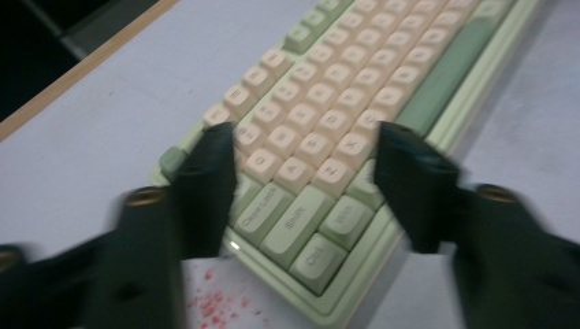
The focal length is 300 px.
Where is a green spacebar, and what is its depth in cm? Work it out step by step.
Location: (422, 111)
Opposite edges: (435, 66), (460, 82)
Size in pixels = √((460 - 435)² + (82 - 66)²) = 30 px
Actual size ≈ 1.7 cm
Distance = focal length · actual size / size in pixels = 300 · 1.7 / 30 = 17.0 cm
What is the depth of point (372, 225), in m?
0.138
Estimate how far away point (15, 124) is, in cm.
35.6
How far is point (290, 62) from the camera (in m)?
0.206
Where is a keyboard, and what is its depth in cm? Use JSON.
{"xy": [397, 61], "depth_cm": 18.4}
